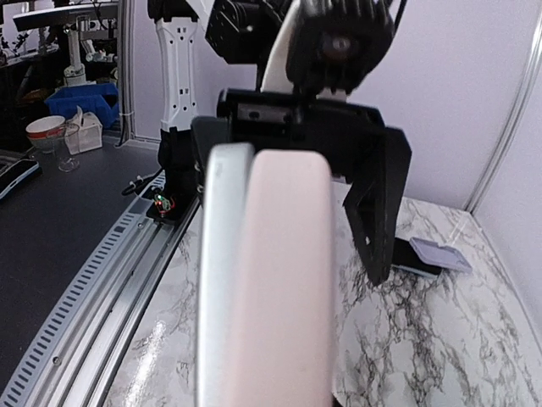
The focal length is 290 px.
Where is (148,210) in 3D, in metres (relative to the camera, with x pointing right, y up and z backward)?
(-0.215, -0.017, -0.517)

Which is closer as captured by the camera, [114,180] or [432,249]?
[432,249]

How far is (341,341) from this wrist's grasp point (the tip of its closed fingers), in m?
0.319

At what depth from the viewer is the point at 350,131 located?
0.155 meters

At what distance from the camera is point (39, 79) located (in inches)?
93.33

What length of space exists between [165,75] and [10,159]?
53.1 cm

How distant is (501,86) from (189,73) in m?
0.757

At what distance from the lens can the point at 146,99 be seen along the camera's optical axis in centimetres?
70.3

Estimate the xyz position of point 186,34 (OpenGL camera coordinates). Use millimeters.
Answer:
(-126, 271, -412)

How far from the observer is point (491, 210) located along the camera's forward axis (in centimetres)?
63.8

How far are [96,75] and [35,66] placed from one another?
2.331 meters

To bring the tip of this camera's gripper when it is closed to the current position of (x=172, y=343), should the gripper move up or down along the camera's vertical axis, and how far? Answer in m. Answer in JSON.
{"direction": "down", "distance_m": 0.126}

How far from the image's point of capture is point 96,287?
1.206 feet

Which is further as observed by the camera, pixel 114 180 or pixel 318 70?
pixel 114 180

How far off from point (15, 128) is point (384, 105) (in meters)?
3.014

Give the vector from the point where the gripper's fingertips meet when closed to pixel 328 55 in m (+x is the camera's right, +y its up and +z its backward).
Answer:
(0.026, 0.113, -0.017)

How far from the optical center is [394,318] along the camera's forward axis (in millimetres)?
398

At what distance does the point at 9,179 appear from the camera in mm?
488

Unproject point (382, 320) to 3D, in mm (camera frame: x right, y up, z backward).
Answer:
(180, -180, -395)

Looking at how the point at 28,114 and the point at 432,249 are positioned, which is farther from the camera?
the point at 28,114

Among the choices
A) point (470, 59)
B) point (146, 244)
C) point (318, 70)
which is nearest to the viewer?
point (318, 70)

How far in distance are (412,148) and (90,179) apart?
0.788 meters

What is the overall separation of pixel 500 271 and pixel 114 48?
4.698ft

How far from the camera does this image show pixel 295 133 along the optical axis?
0.519ft

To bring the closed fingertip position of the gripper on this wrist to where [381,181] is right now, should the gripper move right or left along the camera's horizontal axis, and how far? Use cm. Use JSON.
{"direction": "right", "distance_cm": 6.2}

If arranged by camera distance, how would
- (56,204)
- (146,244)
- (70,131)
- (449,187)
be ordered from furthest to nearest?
(449,187)
(70,131)
(56,204)
(146,244)

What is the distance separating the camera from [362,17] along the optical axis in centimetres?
8.8
